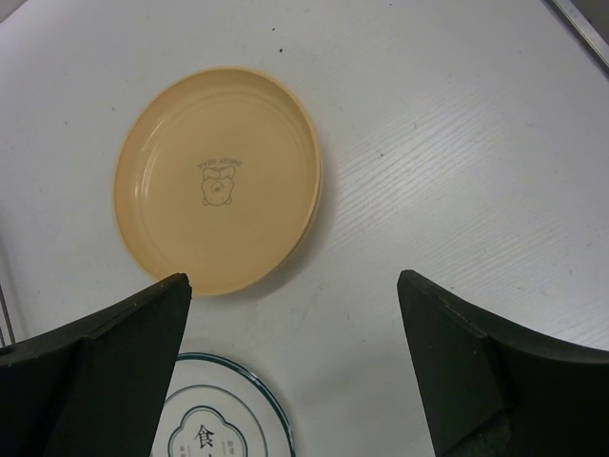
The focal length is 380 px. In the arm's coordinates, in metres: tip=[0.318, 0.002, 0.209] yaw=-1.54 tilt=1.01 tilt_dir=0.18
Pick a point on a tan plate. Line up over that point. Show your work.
Tan plate: at (219, 175)
Where the gripper would land: (351, 278)
Offset right in the picture ≈ -0.112 m
Offset up in the picture ≈ 0.092 m
Picture right, in the arm's axes = (cos(yaw), sin(yaw)) = (cos(-1.54), sin(-1.54)) = (0.031, -1.000)
Picture up, in the arm's axes = (-sin(yaw), cos(yaw)) = (1.000, 0.031)
Move = offset right × picture right + offset up × picture up = -0.112 × (0.031, -1.000) + 0.092 × (1.000, 0.031) = (0.089, 0.115) m
Goal = tip + move = (0.318, 0.002) + (0.089, 0.115) = (0.407, 0.117) m
Length of the move = √(0.089² + 0.115²) = 0.145 m
Already lined up (within 0.02 m)? 0.145 ≥ 0.02, so no
